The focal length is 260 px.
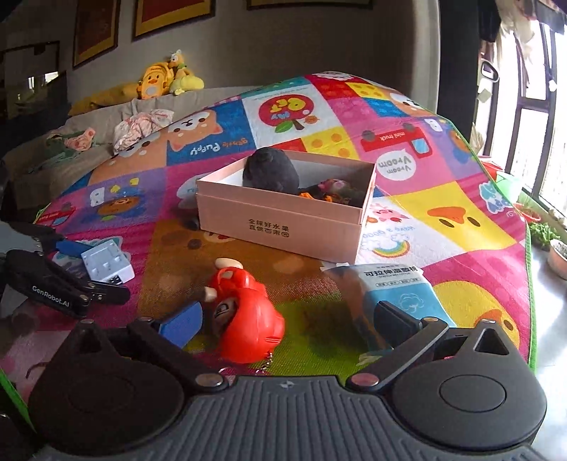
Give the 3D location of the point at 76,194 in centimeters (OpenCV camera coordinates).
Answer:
(-46.4, -9.9, 43.9)

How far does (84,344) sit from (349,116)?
616 mm

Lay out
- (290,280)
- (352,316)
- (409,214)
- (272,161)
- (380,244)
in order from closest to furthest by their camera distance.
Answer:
1. (352,316)
2. (290,280)
3. (380,244)
4. (272,161)
5. (409,214)

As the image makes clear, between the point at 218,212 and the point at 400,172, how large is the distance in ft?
1.25

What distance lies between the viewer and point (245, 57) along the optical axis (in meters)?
1.23

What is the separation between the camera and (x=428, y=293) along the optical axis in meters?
0.18

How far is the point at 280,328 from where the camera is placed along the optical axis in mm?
170

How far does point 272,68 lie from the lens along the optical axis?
1223 millimetres

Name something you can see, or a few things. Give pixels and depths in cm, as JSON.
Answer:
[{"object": "red figurine", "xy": [248, 319], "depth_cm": 15.7}]

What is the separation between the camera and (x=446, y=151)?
1.649ft

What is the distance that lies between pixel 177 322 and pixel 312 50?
1.48 meters

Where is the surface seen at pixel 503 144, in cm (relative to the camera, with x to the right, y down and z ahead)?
(270.1, -119.4, 232.0)

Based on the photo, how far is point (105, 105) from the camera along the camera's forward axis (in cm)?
136.6

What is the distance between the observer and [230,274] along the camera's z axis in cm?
19.4

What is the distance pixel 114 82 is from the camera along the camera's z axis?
143.5 cm

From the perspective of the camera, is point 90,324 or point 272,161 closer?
point 90,324

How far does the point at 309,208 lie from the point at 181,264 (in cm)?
15.0

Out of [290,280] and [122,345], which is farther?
[290,280]
